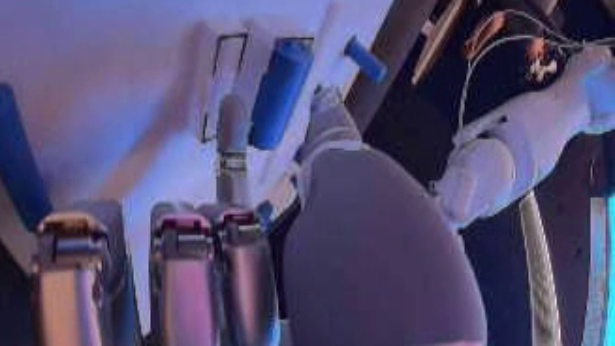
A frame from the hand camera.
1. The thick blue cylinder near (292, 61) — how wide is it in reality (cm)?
2.2
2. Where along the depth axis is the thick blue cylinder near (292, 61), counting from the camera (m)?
0.134
